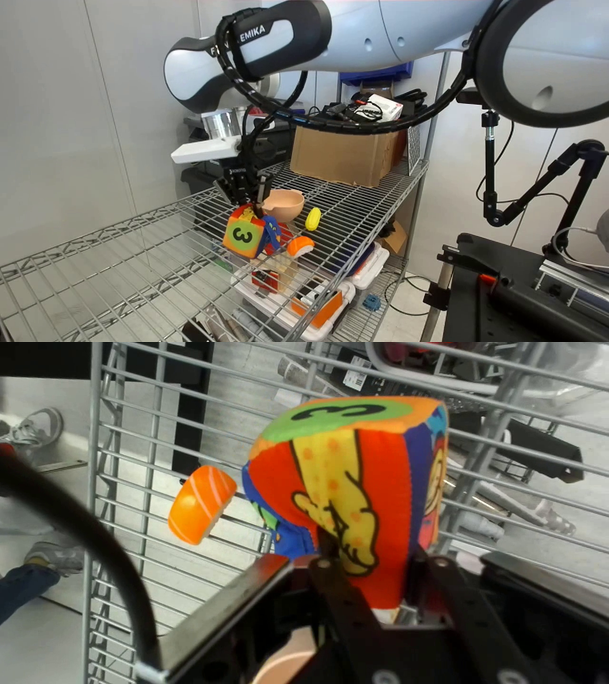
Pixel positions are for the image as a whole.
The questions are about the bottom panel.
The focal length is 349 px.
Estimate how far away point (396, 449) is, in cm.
10.8
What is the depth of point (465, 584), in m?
0.106
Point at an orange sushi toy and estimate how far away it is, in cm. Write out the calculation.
Pixel: (202, 504)
Opposite edges: (177, 537), (221, 471)
Apparent span = sqrt((221 - 177)**2 + (537 - 471)**2) = 79 px
Real span ~ 5.5 cm
Distance = focal length * real span / apparent span = 349 * 5.5 / 79 = 24.3 cm
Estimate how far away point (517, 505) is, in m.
0.705
